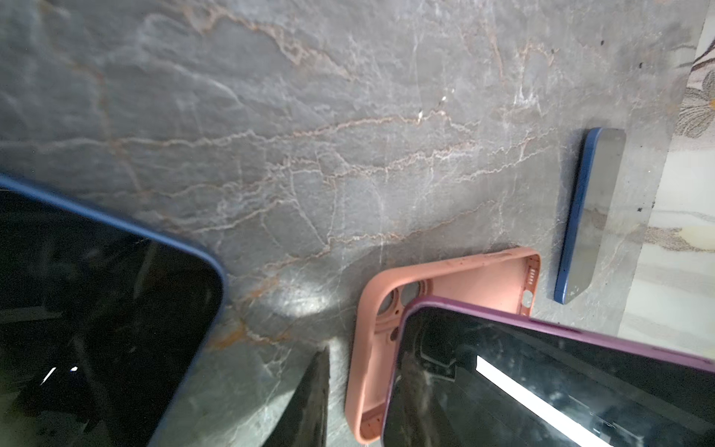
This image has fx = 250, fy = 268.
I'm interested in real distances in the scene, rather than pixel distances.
The vector from the spot at x=503, y=209 to the spot at x=588, y=278 has a length of 7in.
The z-distance from the camera to the spot at x=341, y=431 is 4in.
The distance between the lens and the spot at x=482, y=191 is 5in.
The nearer to the camera, of the spot at x=399, y=140 and the spot at x=588, y=278, is the spot at x=399, y=140.
